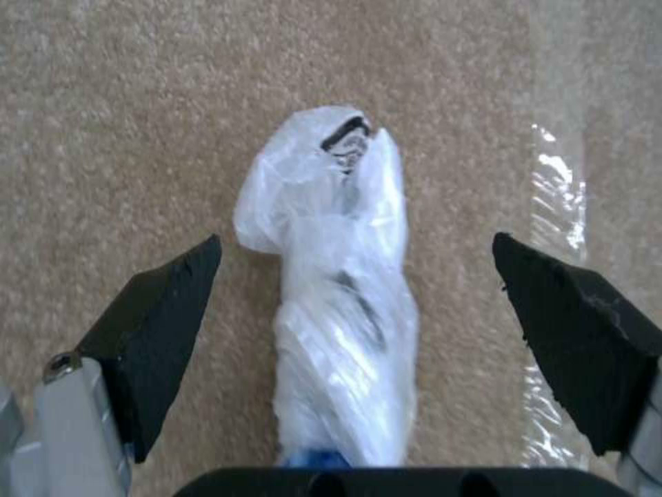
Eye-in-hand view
Q1. Is the spot at 336,128 nearer to the camera than the wad at 344,291, or the other way round?
A1. The nearer one is the wad at 344,291.

Q2. Measure how far the wad at 344,291 and the spot at 336,128 are from each other.
A2. roughly 5.4 centimetres

Q3. How do the spot at 78,331 and the spot at 241,148 compare, which is closer to the camera?
A3. The spot at 78,331 is nearer the lens.

Q4. Give the depth of the spot at 16,299 relative to the camera.
A4. That's 13.3 centimetres.

Q5. What's the depth to the spot at 256,432?
A5. The camera is 14.7 centimetres from the spot at 256,432.

Q6. In terms of distance to the camera, which is greater: the spot at 461,57 or the spot at 7,47?
A6. The spot at 461,57 lies farther out.

